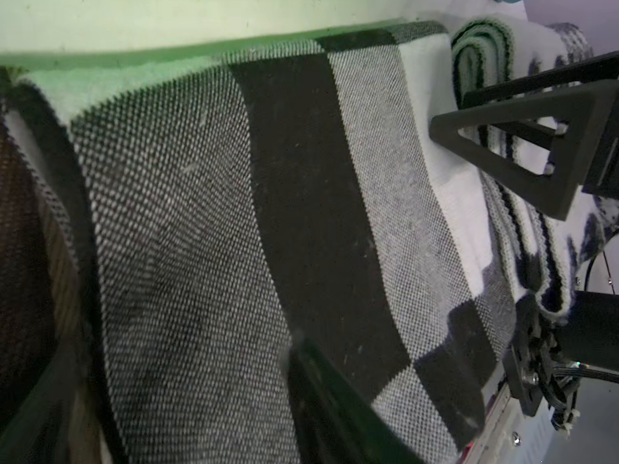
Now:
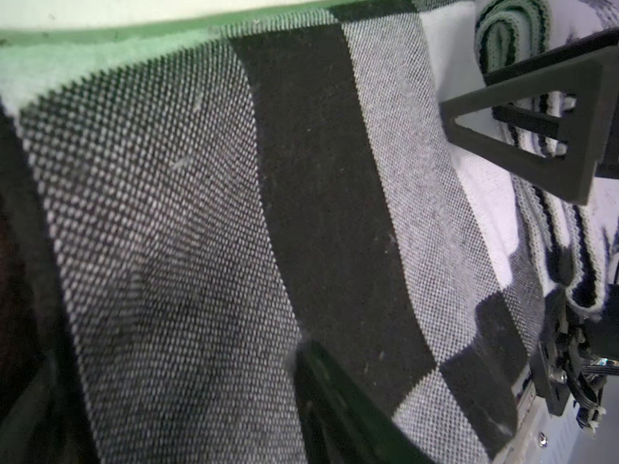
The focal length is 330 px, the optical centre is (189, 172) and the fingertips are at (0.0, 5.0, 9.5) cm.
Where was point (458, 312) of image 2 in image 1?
[431, 315]
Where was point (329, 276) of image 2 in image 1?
[313, 274]
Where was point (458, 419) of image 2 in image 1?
[429, 412]
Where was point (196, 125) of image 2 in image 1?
[202, 137]
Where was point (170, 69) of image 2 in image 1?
[181, 91]
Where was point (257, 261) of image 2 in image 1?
[248, 257]
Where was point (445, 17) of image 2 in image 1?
[421, 48]
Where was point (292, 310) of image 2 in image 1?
[279, 302]
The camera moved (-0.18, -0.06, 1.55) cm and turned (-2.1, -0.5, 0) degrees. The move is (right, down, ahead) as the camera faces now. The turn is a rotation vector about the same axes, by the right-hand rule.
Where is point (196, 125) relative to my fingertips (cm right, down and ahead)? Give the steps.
Match in image 1: (202, 137)
Lens distortion: small
Corrected for the turn = (202, 137) rotated by (2.1, 0.5, 0) degrees = (205, 125)
Parallax in x = 205 - 196 = 9 px, too small to triangulate
Depth by eye ≈ 10.5 cm
Right of the camera = (x - centre x) · depth / focal length = (196 - 189) · 10.5 / 330 = 0.2 cm
Down from the camera = (y - centre y) · depth / focal length = (125 - 172) · 10.5 / 330 = -1.5 cm
Offset = (right, down, depth) - fingertips = (0.2, -1.5, 10.5) - (0.0, 5.0, 9.5) = (0.2, -6.5, 1.0) cm
If I closed now, would that point be between the fingertips? no
